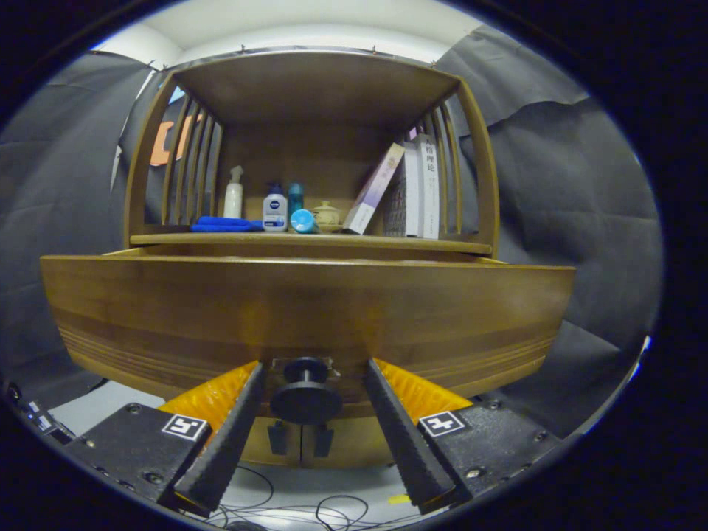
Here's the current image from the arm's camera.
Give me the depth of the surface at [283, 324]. 132 mm
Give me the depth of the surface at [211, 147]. 489 mm
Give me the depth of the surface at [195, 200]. 474 mm
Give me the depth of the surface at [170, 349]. 121 mm
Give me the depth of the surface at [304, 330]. 136 mm
